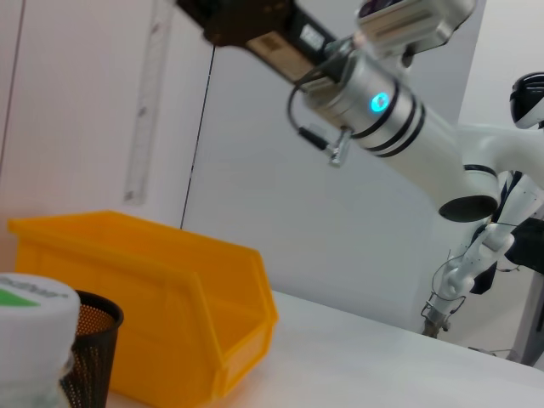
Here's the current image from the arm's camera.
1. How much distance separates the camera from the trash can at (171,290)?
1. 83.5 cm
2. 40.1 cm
2
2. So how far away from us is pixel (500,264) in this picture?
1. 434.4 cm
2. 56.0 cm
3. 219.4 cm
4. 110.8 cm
3
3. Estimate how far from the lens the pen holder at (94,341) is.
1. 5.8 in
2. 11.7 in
2
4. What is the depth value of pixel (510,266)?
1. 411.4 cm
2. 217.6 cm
2
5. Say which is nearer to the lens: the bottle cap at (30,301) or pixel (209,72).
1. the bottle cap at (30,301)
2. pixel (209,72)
1
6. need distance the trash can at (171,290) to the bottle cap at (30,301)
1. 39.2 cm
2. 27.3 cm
2
